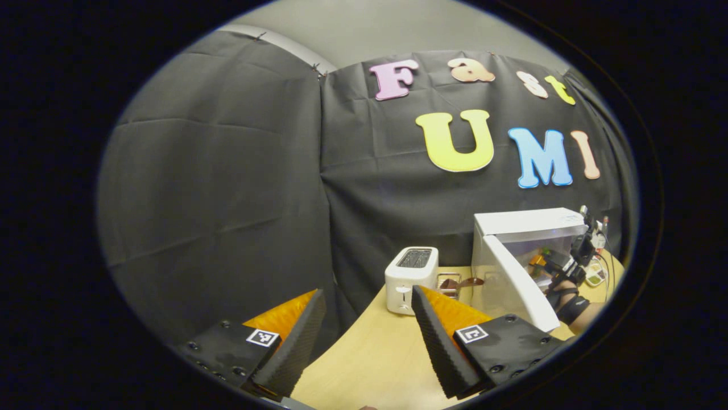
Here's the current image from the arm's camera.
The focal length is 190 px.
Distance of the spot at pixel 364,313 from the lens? 50.8 centimeters
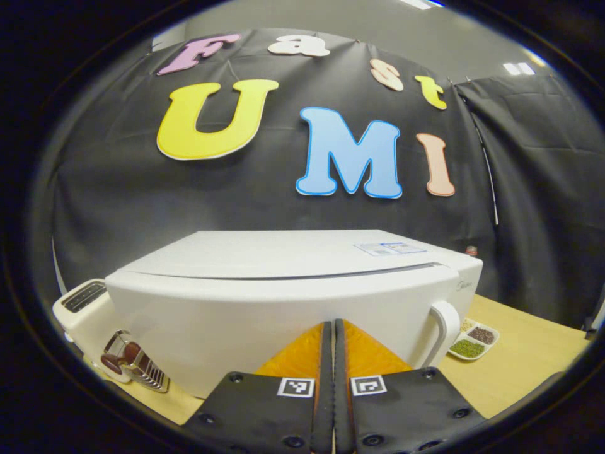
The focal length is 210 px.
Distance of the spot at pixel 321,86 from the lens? 55.3 centimeters
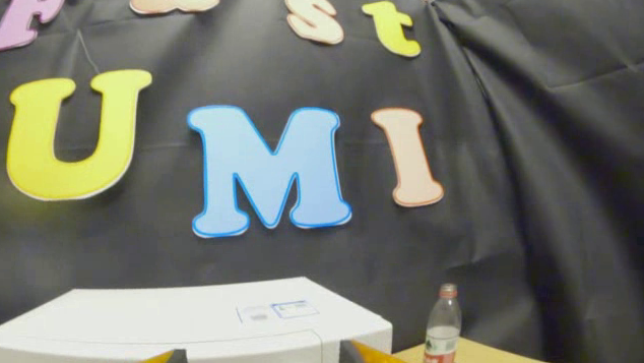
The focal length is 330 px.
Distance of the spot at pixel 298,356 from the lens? 26.0 centimeters
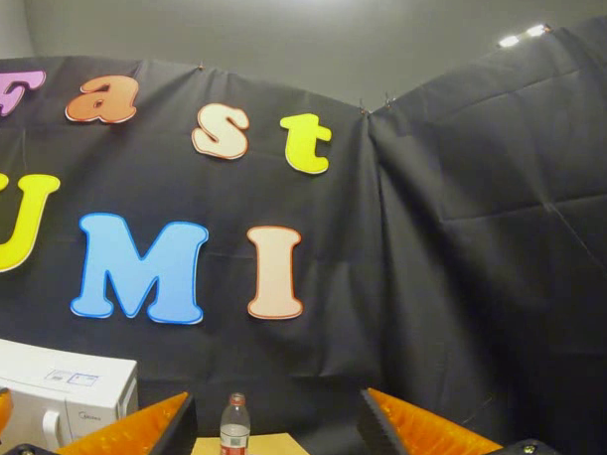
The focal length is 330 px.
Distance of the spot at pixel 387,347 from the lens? 86.4 centimeters
